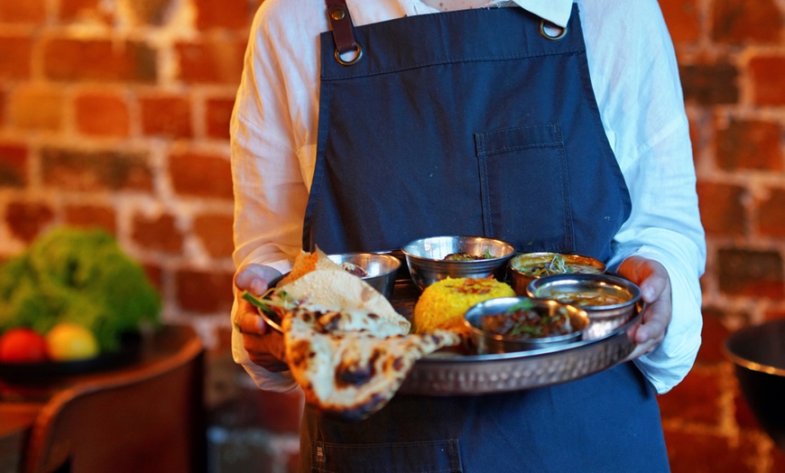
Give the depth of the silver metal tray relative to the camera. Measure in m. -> 1.12 metres
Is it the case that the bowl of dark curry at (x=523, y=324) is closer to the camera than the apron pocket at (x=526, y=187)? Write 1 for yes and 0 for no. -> 1
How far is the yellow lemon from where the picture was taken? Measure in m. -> 1.99 metres
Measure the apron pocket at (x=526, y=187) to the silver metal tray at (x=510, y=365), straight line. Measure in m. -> 0.35 metres
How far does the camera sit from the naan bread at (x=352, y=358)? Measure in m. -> 1.16 metres
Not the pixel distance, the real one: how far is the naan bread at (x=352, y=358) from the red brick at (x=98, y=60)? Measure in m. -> 1.35 metres
